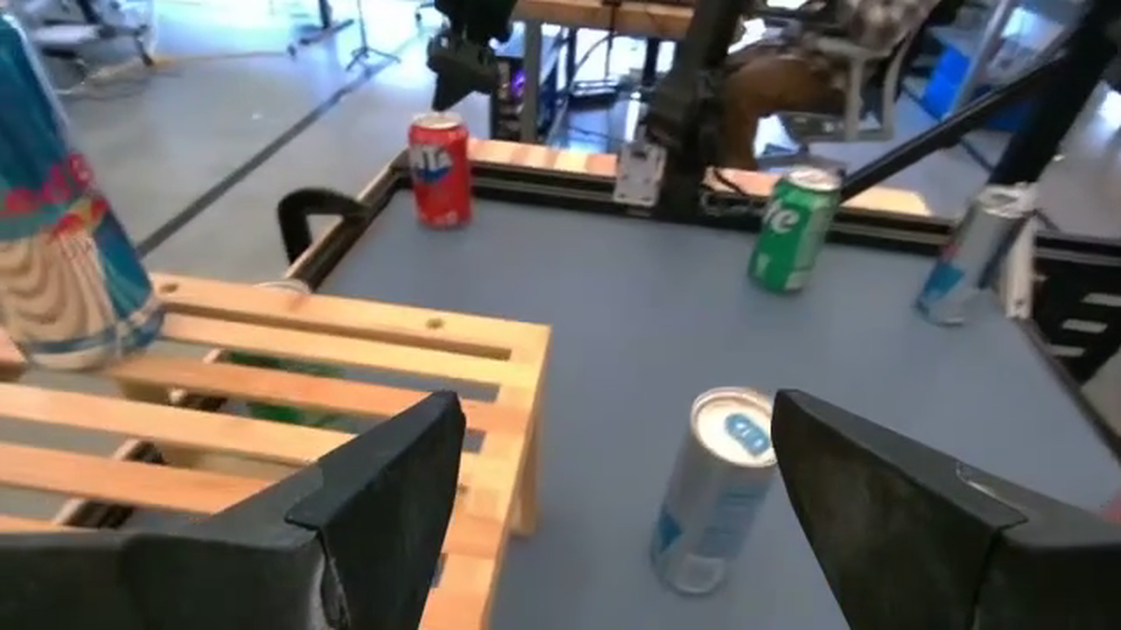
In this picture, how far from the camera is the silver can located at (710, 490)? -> 29.0 centimeters.
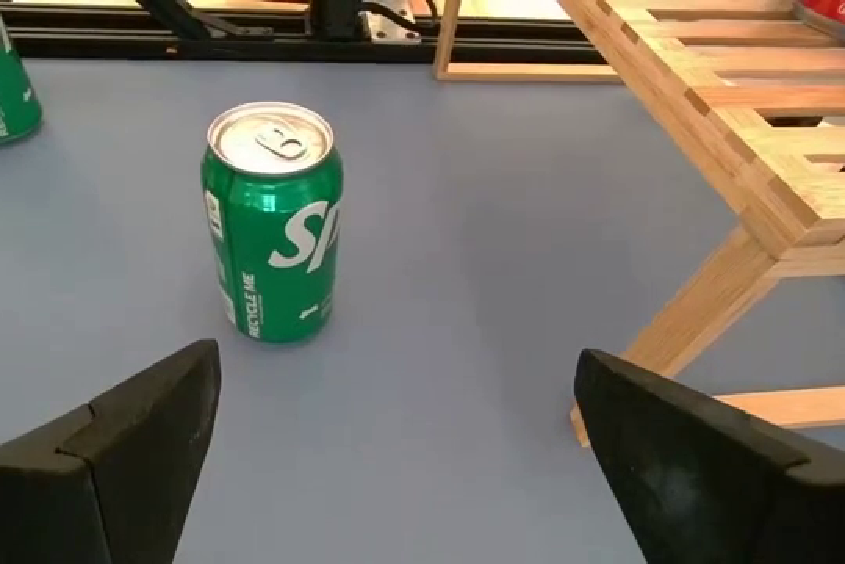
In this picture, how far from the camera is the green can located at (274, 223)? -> 22.0 centimeters.
